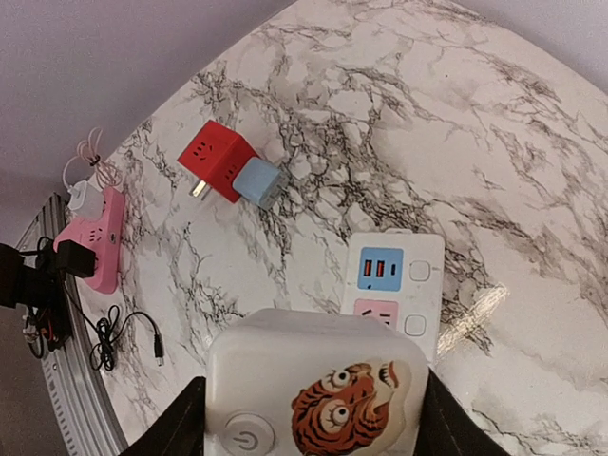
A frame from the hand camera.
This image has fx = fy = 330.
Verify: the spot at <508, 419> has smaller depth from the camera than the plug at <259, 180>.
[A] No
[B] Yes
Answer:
[B] Yes
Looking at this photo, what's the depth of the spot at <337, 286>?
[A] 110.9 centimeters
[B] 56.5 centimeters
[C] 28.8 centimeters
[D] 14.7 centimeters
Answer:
[C] 28.8 centimeters
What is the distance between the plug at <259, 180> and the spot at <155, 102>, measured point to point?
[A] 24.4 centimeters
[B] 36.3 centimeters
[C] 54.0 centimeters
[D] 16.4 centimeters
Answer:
[B] 36.3 centimeters
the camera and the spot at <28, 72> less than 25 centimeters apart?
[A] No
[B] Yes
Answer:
[A] No
